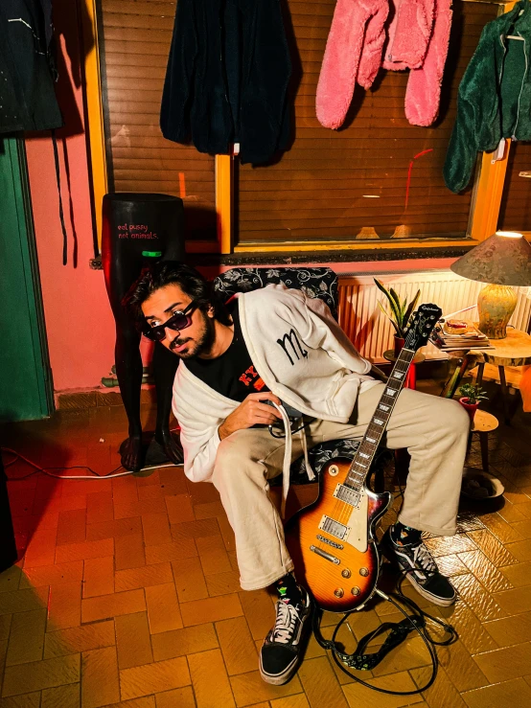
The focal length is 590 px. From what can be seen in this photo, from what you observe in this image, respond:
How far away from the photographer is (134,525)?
241 centimetres

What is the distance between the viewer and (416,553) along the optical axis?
2105 millimetres

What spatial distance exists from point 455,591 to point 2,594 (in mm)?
1588

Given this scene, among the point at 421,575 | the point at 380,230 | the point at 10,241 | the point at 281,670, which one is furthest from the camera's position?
the point at 380,230

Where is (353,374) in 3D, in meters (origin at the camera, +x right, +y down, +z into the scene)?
(0.33, 0.08, 2.22)

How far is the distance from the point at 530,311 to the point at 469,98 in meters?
1.32

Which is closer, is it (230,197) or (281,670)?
(281,670)

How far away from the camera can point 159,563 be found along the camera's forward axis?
2.21m

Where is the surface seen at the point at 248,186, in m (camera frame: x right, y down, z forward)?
(-0.09, -0.92, 3.22)

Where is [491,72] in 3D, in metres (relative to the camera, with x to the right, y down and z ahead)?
(1.21, -1.51, 3.17)

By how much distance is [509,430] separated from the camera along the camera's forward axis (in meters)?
3.12

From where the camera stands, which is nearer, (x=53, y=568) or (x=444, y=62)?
(x=53, y=568)

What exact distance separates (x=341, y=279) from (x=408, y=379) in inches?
41.7

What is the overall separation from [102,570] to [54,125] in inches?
73.4

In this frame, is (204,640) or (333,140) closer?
(204,640)

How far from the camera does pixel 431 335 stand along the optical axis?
9.05 feet

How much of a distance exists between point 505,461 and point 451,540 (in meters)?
0.70

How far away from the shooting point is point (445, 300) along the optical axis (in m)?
3.55

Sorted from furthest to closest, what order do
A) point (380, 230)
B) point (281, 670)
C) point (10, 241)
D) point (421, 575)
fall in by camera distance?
1. point (380, 230)
2. point (10, 241)
3. point (421, 575)
4. point (281, 670)

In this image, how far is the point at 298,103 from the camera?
313cm

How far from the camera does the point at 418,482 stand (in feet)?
6.61

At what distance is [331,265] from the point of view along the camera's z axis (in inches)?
135

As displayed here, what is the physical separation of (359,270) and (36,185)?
180 cm
